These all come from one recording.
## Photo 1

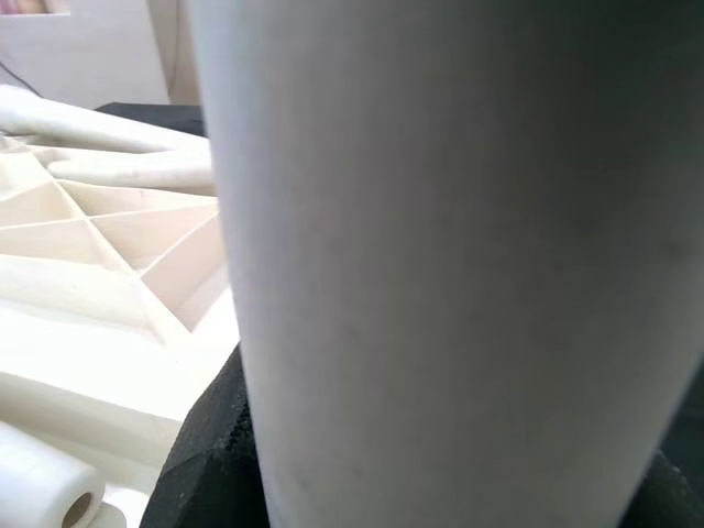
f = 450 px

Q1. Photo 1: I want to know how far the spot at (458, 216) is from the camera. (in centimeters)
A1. 4.5 centimeters

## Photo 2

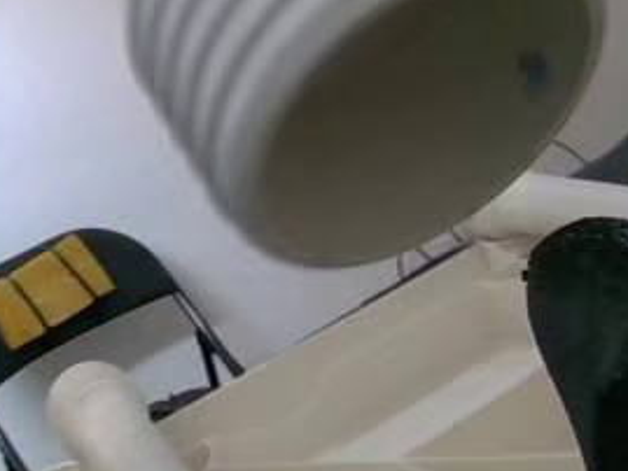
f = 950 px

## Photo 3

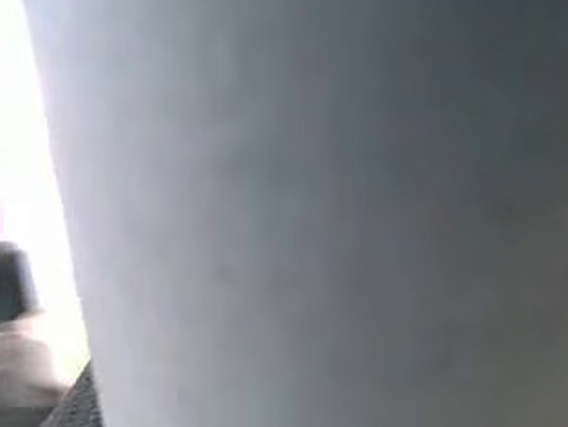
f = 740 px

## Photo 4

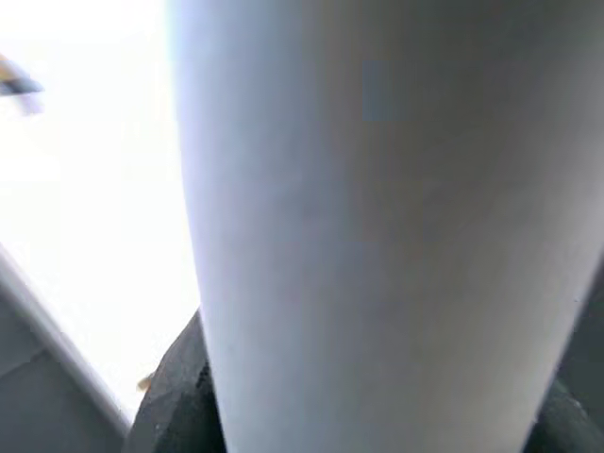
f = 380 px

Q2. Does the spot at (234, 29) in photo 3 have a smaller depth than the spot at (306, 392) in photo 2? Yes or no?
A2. Yes

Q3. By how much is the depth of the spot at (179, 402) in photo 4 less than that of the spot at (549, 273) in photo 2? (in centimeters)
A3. 3.9 centimeters

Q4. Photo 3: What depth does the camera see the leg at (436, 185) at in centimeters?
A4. 4.5 centimeters

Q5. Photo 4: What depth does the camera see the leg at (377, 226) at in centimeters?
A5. 4.6 centimeters

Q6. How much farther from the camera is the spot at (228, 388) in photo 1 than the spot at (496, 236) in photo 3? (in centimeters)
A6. 2.2 centimeters

